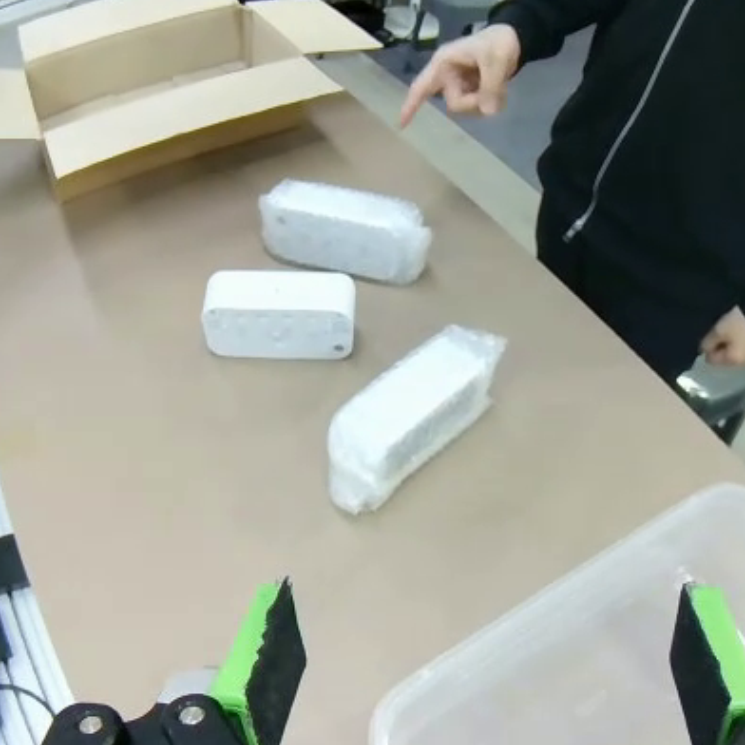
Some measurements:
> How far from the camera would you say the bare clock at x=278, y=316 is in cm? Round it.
58cm
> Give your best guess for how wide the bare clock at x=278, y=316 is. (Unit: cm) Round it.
8cm
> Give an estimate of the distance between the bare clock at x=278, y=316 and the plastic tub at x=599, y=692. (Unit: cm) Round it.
40cm
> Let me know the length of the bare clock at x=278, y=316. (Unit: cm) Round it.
13cm
